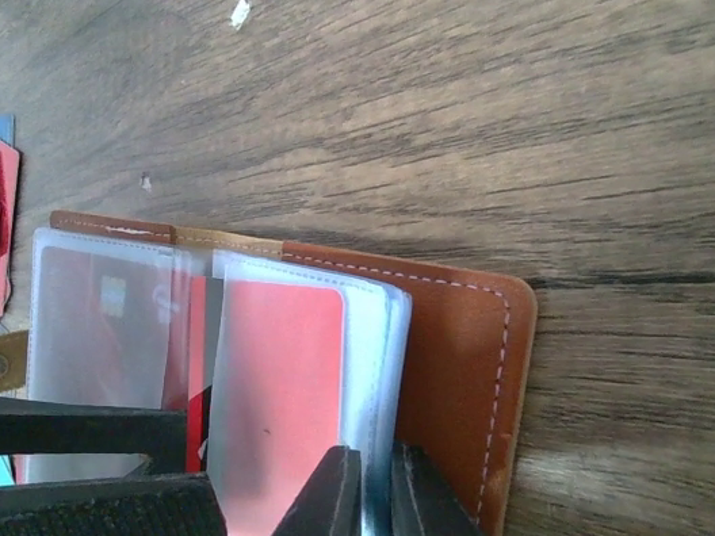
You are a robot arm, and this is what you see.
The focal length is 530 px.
Based on this photo, what's the distance between the surface at column 616, row 297 and the holder seen at column 457, row 355? Give it in metres.
0.027m
Give me the direct distance from the surface at column 515, row 58 to the surface at column 262, row 173. Give it in metres.
0.067m
Could you check if the holder seen at column 457, row 355 is closer to the camera than 0.2m?
Yes
Depth estimate for the surface at column 515, row 58, please. Give it in metres.
0.087m
depth check: the surface at column 616, row 297 vs the surface at column 343, row 299, which is farther
The surface at column 343, row 299
At what distance from the camera does the surface at column 297, row 257 appear? Give it in metres.
0.118m
i need the depth for the surface at column 396, row 445
Give it in metres.
0.091m
Can you estimate how far the surface at column 321, row 260 is from the surface at column 396, row 445? Give it in metres.
0.042m
